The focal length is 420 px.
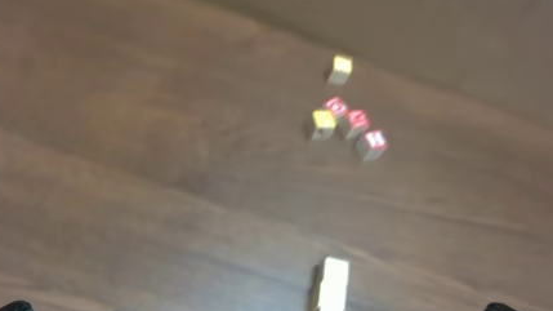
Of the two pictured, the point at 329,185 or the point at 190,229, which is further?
the point at 329,185

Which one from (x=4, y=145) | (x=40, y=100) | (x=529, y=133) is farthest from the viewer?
(x=529, y=133)

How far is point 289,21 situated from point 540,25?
1.286 ft

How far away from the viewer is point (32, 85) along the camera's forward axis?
55.4 cm

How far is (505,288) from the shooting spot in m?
0.581

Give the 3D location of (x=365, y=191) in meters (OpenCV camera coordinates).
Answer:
(0.126, 0.052, 0.607)

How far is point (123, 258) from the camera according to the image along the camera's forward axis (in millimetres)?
462

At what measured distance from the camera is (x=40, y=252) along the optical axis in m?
0.441

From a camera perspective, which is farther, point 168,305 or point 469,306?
point 469,306

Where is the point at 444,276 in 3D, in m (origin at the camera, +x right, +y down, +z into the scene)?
(0.224, 0.163, 0.564)

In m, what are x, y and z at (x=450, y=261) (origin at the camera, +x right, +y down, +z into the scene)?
(0.238, 0.146, 0.581)

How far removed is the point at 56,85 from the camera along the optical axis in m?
0.564

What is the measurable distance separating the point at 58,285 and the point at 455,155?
1.981 ft

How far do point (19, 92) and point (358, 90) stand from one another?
0.512m

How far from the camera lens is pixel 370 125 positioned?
2.238 ft

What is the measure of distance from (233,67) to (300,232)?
0.950 ft

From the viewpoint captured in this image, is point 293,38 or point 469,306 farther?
point 293,38

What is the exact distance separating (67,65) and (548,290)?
753 millimetres

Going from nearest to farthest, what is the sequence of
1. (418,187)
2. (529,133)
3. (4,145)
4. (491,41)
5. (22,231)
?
(22,231), (4,145), (418,187), (491,41), (529,133)

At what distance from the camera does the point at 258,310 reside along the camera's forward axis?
473mm

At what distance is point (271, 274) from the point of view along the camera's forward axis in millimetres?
501

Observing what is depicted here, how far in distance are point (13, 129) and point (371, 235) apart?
19.14 inches

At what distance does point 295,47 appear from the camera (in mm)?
739
